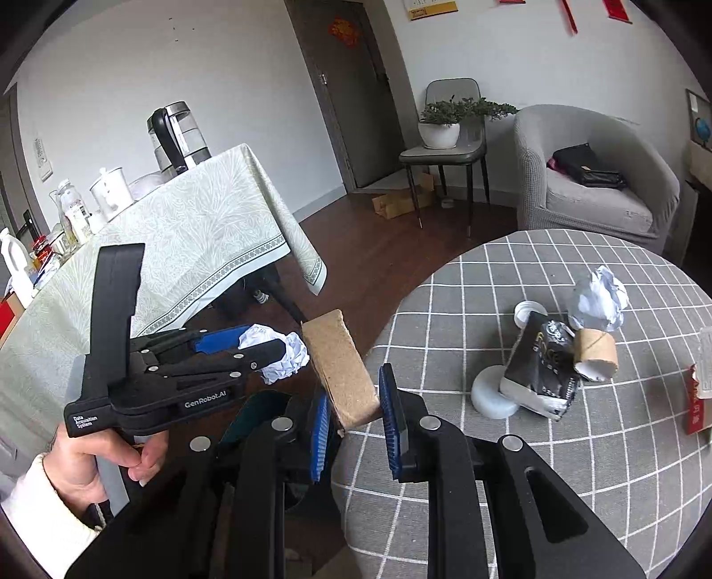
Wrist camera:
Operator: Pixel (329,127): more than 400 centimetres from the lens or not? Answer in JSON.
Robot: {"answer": false}
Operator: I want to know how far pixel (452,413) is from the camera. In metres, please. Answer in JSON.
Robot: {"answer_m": 0.17}
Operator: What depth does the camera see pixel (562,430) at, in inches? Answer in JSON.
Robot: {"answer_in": 5}
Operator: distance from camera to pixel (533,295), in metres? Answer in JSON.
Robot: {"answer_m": 0.23}
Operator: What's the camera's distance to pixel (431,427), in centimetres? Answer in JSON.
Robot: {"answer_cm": 7}
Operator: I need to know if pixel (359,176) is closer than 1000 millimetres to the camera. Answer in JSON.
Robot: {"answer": false}
